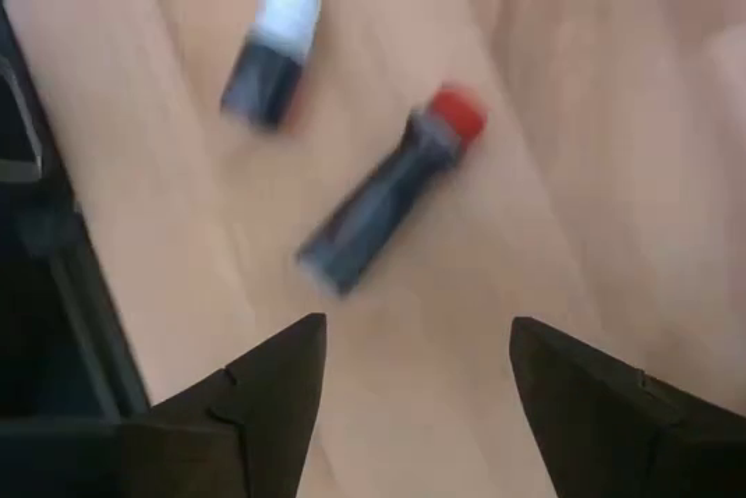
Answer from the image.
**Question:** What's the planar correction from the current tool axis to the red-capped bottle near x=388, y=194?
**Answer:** left: 10 millimeters, up: 27 millimeters

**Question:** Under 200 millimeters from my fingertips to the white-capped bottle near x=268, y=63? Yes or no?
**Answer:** yes

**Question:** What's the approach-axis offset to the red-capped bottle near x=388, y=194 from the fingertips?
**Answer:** about 28 millimeters

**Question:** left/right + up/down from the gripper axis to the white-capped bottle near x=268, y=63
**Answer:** left: 44 millimeters, up: 61 millimeters

